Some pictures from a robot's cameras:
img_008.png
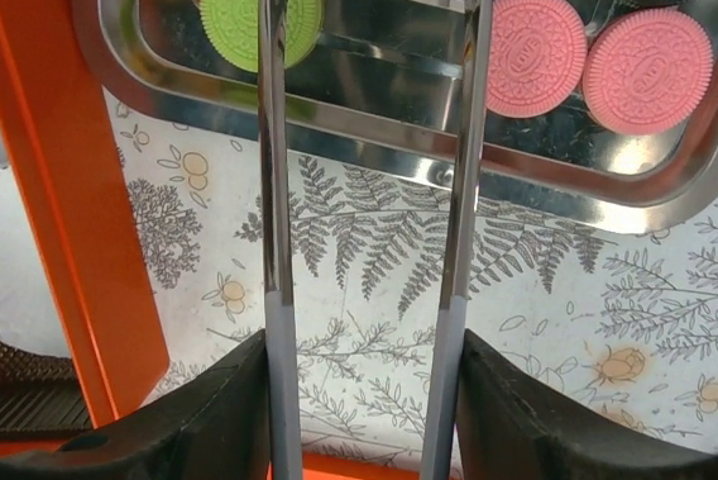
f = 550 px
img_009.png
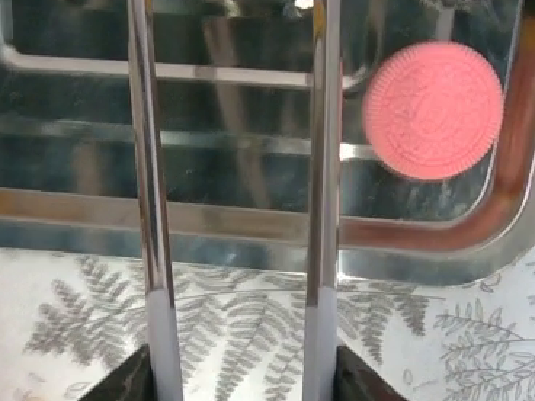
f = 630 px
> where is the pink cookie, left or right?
right
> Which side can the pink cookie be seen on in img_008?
right
